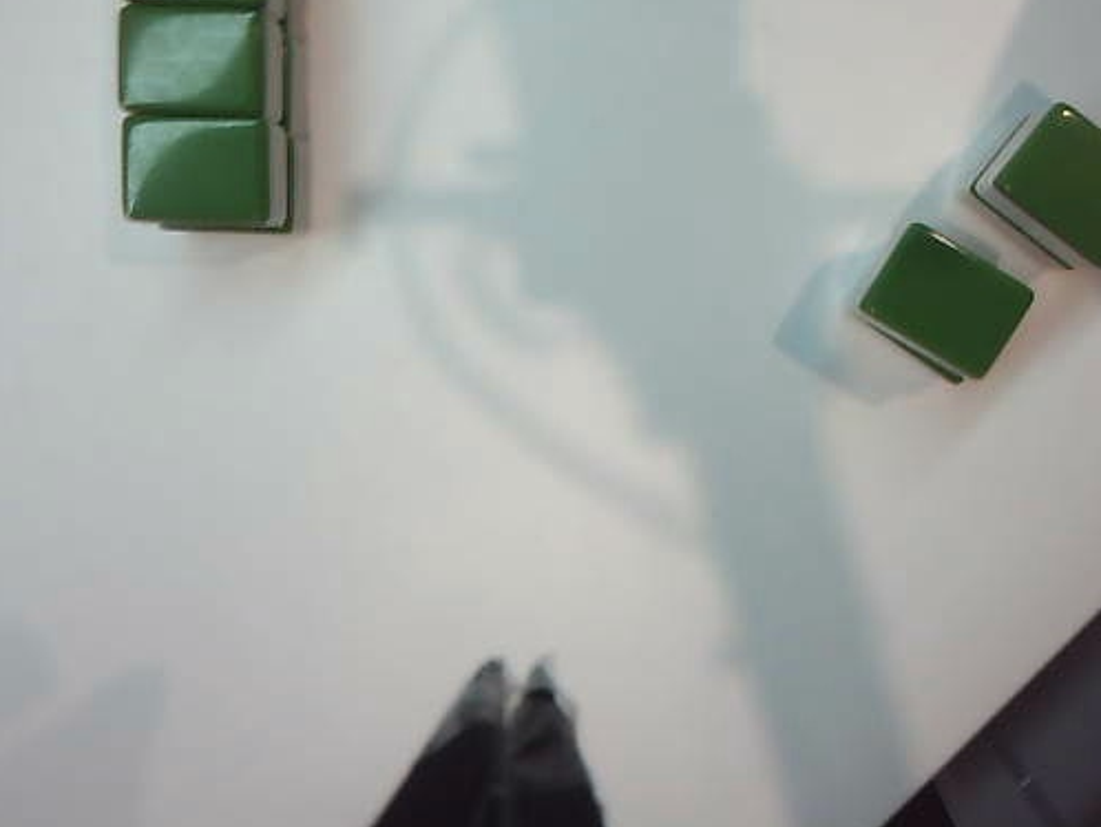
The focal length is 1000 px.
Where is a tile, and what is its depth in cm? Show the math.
Location: (938, 299)
Opposite edges: (885, 264), (1004, 343)
Size in the image = √((1004 - 885)² + (343 - 264)²) = 143 px
Physical size ≈ 4.3 cm
Depth = focal length × physical size / size in the image = 1000 × 4.3 / 143 = 30.1 cm
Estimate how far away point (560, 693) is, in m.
0.356
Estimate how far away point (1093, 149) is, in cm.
30.5
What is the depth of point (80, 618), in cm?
35.8
